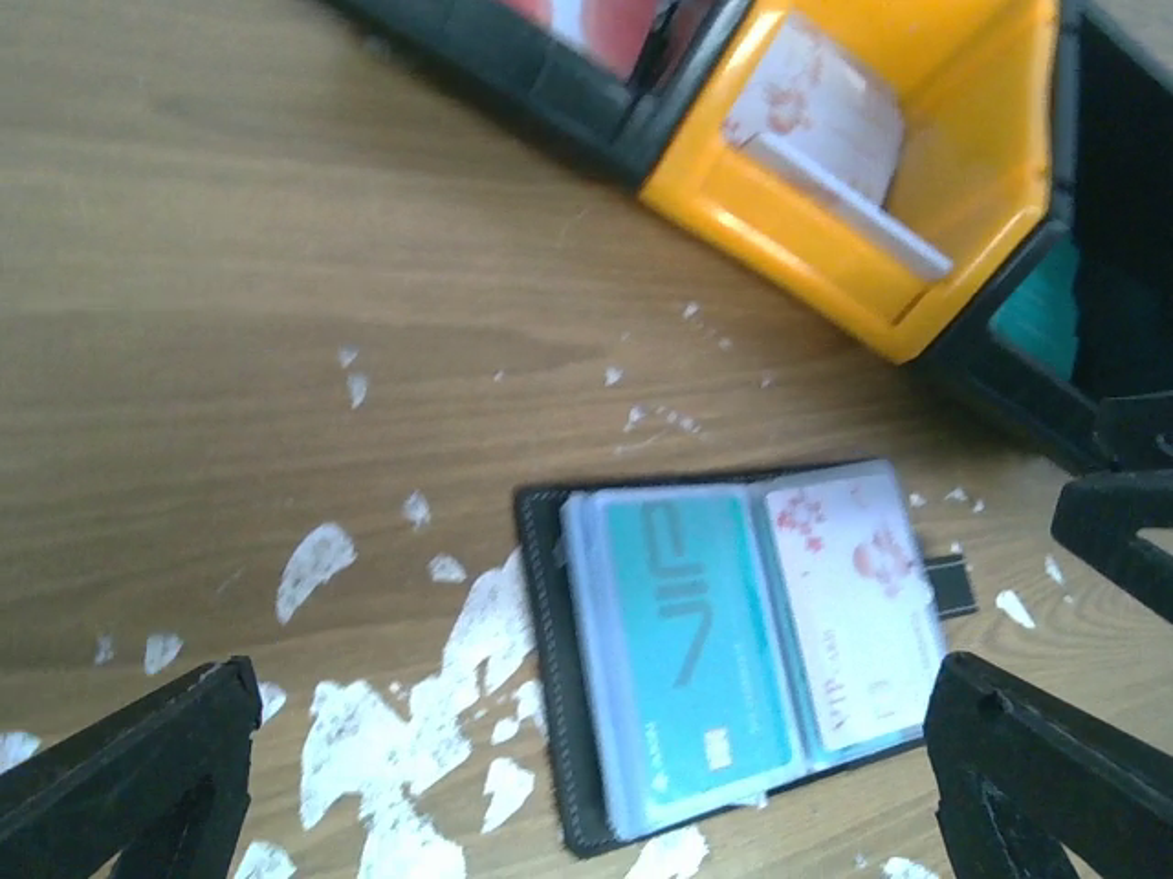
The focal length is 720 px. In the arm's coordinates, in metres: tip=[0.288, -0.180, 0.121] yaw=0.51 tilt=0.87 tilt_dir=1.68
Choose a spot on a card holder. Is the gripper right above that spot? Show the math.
Card holder: at (589, 834)
Going straight down, the gripper lands at: (414, 702)
Gap right in the image ~ 0.049 m
Gap up in the image ~ -0.035 m
Image right, in the arm's axes = (cos(yaw), sin(yaw)) = (cos(0.51), sin(0.51)) = (0.873, 0.488)
Image up, in the arm's axes = (-sin(yaw), cos(yaw)) = (-0.488, 0.873)
Move = gap right * image right + gap up * image up = 0.049 * (0.873, 0.488) + (-0.035) * (-0.488, 0.873) = (0.060, -0.007) m
Target = tip + move = (0.288, -0.180) + (0.060, -0.007) = (0.348, -0.187) m
Distance to move = sqrt(0.060**2 + (-0.007)**2) = 0.060 m
Lined up (within 0.02 m)? 0.060 >= 0.02, so no
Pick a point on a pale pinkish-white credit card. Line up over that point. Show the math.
Pale pinkish-white credit card: at (849, 559)
Going straight down, the gripper lands at: (414, 702)
Gap right in the image ~ 0.143 m
Gap up in the image ~ 0.044 m
Image right, in the arm's axes = (cos(yaw), sin(yaw)) = (cos(0.51), sin(0.51)) = (0.873, 0.488)
Image up, in the arm's axes = (-sin(yaw), cos(yaw)) = (-0.488, 0.873)
Move = gap right * image right + gap up * image up = 0.143 * (0.873, 0.488) + 0.044 * (-0.488, 0.873) = (0.103, 0.108) m
Target = tip + move = (0.288, -0.180) + (0.103, 0.108) = (0.391, -0.072) m
Distance to move = sqrt(0.103**2 + 0.108**2) = 0.149 m
Lined up before moving (within 0.02 m)? 0.149 >= 0.02, so no
